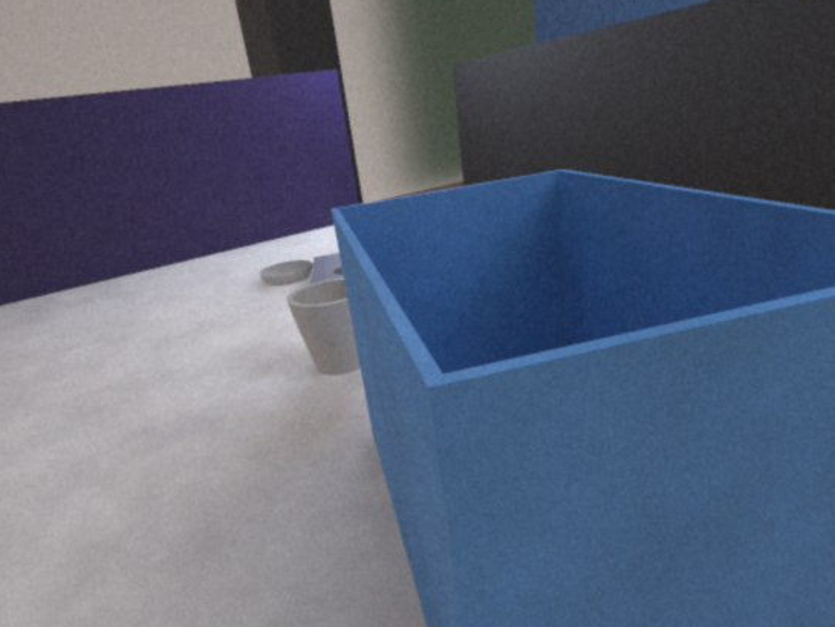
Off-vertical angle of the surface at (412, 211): 0 deg
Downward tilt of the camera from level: 21 deg
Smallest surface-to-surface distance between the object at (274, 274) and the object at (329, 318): 26 cm
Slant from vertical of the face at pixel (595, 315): 0 deg
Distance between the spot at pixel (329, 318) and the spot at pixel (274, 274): 40 cm
